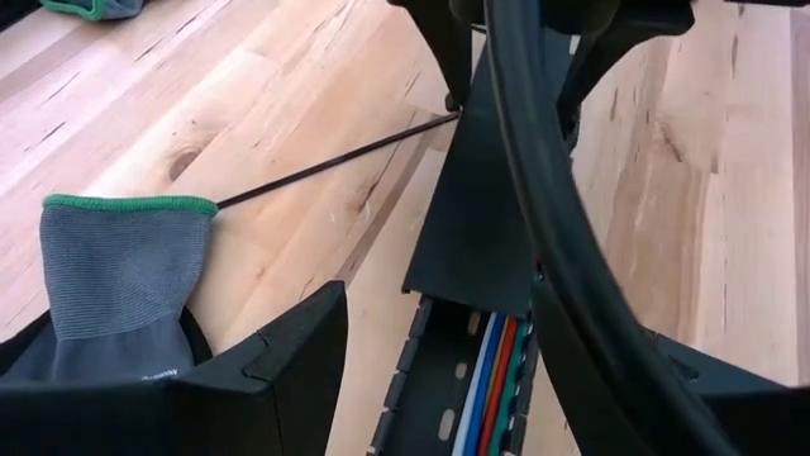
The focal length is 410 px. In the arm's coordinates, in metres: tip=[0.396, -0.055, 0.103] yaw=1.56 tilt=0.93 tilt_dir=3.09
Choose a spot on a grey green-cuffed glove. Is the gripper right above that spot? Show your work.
Grey green-cuffed glove: pixel (115, 271)
Going straight down, the gripper lands at: (418, 388)
Error right in the image ≈ -0.150 m
Error up in the image ≈ 0.049 m
Image right, in the arm's axes = (cos(yaw), sin(yaw)) = (cos(1.56), sin(1.56)) = (0.011, 1.000)
Image up, in the arm's axes = (-sin(yaw), cos(yaw)) = (-1.000, 0.011)
Move = error right · image right + error up · image up = -0.150 · (0.011, 1.000) + 0.049 · (-1.000, 0.011) = (-0.051, -0.149) m
Goal = tip + move = (0.396, -0.055) + (-0.051, -0.149) = (0.345, -0.204) m
Length of the move = √((-0.051)² + (-0.149)²) = 0.157 m
Lined up (within 0.02 m)? 0.157 ≥ 0.02, so no
